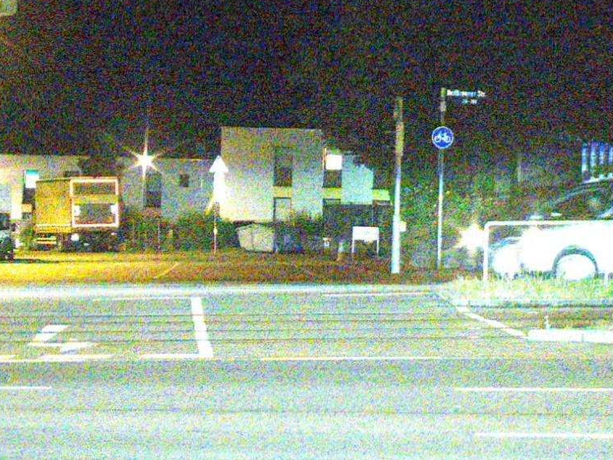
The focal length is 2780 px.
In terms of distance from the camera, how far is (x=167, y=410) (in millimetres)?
18856

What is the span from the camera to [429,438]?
16979mm

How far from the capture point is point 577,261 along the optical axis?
36078 millimetres

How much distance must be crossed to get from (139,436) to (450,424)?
6.94 ft

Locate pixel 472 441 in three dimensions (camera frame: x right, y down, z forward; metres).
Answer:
(1.00, 1.27, 16.73)

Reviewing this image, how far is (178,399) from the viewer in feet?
64.3

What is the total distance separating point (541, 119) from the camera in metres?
59.1

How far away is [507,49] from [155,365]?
35802 mm

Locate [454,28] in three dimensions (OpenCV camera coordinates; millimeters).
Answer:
(3136, -4221, 58855)

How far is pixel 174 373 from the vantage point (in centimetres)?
2196

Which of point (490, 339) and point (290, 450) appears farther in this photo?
point (490, 339)

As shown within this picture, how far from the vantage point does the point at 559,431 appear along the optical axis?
57.5 ft

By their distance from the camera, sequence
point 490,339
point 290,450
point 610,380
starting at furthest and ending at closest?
point 490,339 → point 610,380 → point 290,450

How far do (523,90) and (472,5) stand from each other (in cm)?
210

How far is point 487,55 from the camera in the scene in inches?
2287

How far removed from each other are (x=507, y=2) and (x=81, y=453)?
42385 millimetres

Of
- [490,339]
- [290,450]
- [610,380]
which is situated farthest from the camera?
[490,339]

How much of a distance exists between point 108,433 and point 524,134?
43451mm

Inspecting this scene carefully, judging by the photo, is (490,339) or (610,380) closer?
(610,380)

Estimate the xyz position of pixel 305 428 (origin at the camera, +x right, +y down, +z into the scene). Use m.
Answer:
(0.00, 1.26, 17.77)

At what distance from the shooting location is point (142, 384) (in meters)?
20.8

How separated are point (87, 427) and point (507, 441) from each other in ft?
8.83
